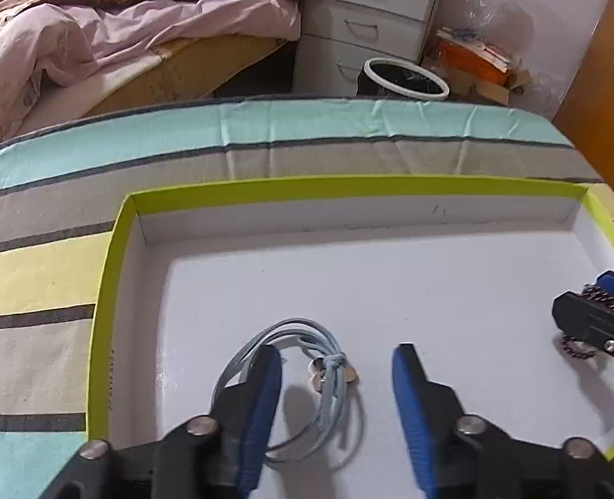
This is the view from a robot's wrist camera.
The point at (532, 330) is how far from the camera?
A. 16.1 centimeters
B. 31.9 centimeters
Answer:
A
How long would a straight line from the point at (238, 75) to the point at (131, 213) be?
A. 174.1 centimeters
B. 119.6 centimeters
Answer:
B
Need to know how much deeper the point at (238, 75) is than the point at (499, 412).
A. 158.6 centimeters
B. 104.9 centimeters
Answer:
B
